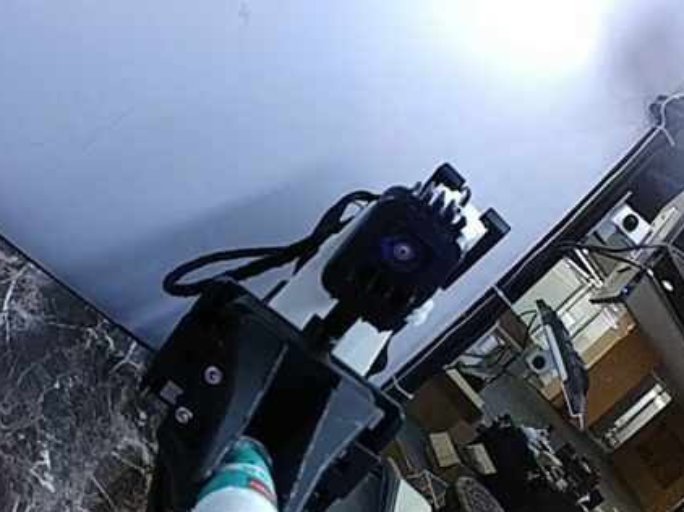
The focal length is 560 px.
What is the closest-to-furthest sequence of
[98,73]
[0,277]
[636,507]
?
[0,277] < [98,73] < [636,507]

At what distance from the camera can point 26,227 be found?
66.1 centimetres

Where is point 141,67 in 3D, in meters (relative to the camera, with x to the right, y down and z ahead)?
(-0.235, -0.229, 0.612)

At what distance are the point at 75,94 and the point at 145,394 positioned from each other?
1.230ft

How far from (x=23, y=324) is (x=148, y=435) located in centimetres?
18.1

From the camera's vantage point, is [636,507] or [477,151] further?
[636,507]

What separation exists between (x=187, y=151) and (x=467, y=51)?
0.37 m

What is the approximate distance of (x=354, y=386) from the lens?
8.44 inches

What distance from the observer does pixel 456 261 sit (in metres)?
0.20

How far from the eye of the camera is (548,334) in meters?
0.72

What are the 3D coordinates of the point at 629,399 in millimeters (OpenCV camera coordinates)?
(2902, 1378, 4946)

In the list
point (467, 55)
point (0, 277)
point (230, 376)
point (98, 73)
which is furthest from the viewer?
point (467, 55)

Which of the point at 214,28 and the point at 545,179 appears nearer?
the point at 214,28

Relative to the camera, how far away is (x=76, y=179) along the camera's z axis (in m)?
0.65

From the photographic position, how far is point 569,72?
0.68m

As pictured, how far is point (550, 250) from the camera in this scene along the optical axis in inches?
30.06

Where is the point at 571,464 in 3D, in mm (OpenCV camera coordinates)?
(1705, 1485, 3649)

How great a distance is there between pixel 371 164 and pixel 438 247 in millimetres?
514

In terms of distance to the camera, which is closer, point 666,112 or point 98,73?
point 98,73

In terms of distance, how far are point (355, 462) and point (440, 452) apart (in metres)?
3.32

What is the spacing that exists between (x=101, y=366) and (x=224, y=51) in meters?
0.39

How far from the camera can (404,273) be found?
201mm

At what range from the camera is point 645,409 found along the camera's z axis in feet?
16.04
